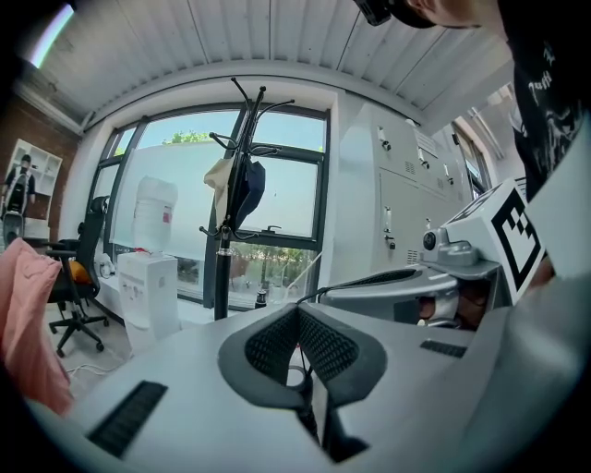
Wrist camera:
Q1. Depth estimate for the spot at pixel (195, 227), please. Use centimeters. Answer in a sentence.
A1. Along the camera's viewing axis, the spot at pixel (195, 227) is 111.2 centimeters out.

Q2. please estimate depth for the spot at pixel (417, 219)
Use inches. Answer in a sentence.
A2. The spot at pixel (417, 219) appears at a camera distance of 20.4 inches.

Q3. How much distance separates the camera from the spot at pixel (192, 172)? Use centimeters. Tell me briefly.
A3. The depth of the spot at pixel (192, 172) is 115.0 centimeters.

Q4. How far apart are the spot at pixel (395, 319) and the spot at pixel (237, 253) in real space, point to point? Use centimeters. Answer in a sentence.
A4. The direct distance between the spot at pixel (395, 319) and the spot at pixel (237, 253) works out to 126.9 centimeters.

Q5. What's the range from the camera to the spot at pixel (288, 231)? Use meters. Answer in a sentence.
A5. In camera coordinates, the spot at pixel (288, 231) has a depth of 1.185 meters.

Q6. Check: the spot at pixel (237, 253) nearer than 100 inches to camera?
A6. Yes.

